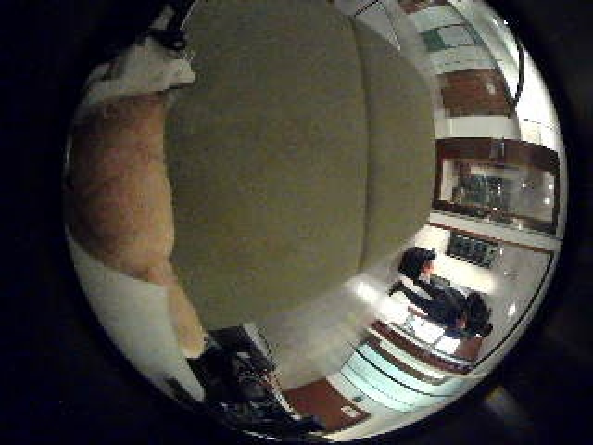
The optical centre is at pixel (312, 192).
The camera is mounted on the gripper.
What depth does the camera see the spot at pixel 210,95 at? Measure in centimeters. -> Roughly 11.1 centimeters
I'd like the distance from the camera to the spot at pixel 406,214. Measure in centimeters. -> Roughly 38.1 centimeters
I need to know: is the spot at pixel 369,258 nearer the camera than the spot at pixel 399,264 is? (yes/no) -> Yes
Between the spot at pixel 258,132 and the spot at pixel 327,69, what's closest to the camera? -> The spot at pixel 258,132
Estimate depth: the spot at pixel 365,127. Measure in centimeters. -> Roughly 23.6 centimeters
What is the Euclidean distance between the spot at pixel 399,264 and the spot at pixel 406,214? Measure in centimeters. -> Roughly 163.9 centimeters
